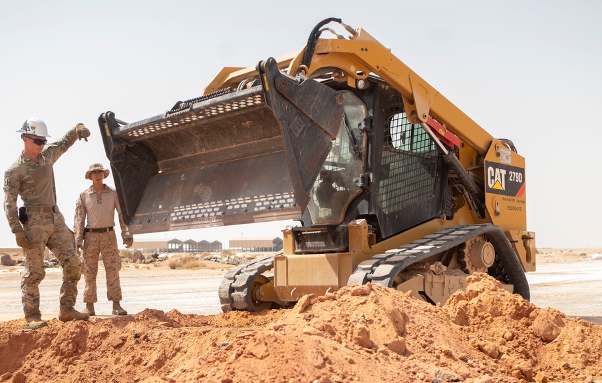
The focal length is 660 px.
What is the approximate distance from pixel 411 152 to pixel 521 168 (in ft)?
8.23

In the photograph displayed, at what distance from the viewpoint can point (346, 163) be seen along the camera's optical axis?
8.39 meters

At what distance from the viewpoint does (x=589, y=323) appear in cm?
575

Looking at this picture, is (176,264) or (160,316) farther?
(176,264)

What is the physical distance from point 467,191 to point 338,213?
2.15m

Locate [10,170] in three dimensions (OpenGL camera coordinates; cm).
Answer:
(-305, 22, -689)

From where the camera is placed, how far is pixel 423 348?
4773 millimetres

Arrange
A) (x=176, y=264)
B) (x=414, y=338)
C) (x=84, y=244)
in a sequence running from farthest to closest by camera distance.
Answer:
(x=176, y=264) > (x=84, y=244) > (x=414, y=338)

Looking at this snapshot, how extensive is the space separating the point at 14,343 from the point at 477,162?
664cm

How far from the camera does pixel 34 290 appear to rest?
273 inches

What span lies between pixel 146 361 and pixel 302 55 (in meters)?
3.80

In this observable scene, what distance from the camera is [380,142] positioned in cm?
830

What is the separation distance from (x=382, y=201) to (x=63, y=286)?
3.90 meters

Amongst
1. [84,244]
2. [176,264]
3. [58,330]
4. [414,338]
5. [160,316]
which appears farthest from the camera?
[176,264]

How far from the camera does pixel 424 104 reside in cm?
858

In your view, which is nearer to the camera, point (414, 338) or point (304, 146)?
point (414, 338)

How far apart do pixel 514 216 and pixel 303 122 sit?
184 inches

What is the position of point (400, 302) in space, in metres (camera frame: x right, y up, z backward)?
(0.80, -0.90, -5.34)

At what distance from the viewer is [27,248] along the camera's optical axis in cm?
686

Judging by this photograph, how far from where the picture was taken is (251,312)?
28.6 ft

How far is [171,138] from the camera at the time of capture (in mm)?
8105

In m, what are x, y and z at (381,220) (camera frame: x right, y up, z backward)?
(1.00, -0.37, -8.23)

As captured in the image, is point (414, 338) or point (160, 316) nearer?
point (414, 338)
